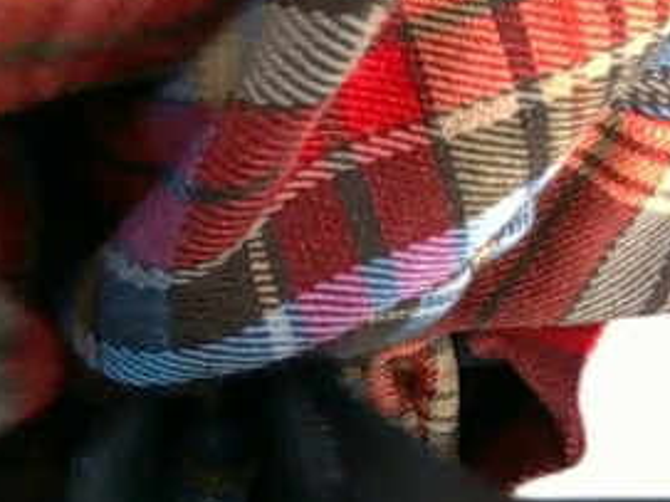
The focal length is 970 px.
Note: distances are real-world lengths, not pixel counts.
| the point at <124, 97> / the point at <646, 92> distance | 5.8 cm. |
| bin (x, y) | No bin in view. |
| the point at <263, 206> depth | 8.7 cm. |
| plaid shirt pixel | <545, 102> |
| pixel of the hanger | Can't see any hanger. |
